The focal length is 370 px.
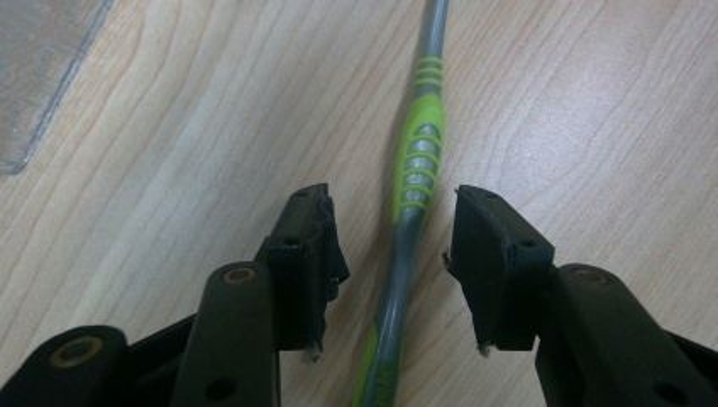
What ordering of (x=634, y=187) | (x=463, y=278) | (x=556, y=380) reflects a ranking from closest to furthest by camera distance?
(x=556, y=380) < (x=463, y=278) < (x=634, y=187)

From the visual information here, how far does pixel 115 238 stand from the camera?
4.75 inches

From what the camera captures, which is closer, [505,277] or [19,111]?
[505,277]

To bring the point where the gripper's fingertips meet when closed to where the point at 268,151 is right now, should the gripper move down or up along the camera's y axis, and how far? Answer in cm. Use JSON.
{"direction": "up", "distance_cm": 1.9}

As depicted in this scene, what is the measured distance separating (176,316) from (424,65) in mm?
113

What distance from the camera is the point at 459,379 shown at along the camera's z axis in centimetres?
11.9

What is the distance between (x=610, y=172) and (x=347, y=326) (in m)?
0.10

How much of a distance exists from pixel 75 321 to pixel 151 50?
0.09 m

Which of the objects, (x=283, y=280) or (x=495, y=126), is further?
(x=495, y=126)

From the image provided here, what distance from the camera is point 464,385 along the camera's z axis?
119 millimetres

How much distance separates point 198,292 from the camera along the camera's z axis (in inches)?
4.75

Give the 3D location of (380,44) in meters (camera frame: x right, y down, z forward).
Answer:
(0.007, -0.050, 0.116)

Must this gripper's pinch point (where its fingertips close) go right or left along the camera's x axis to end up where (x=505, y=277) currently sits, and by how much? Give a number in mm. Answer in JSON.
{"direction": "right", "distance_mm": 18}

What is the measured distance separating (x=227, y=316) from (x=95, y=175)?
9.2 centimetres

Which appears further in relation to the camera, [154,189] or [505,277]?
[154,189]

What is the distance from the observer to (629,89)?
4.50 inches

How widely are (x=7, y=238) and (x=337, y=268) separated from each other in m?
0.11

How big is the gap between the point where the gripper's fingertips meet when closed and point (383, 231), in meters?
0.01

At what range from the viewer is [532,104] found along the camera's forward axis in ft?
0.38

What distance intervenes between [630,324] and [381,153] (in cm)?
7.8

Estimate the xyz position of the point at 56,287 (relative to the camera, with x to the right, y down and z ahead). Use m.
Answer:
(-0.101, 0.028, 0.122)

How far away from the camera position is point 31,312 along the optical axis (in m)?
0.12

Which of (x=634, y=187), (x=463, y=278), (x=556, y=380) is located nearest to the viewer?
(x=556, y=380)

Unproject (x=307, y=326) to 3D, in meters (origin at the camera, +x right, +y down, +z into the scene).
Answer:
(-0.011, 0.025, 0.075)

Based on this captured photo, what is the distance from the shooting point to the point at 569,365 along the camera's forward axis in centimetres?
6.2

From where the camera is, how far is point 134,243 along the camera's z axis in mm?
121

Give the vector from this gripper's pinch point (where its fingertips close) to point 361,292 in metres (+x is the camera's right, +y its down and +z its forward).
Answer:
(-0.009, 0.027, 0.007)
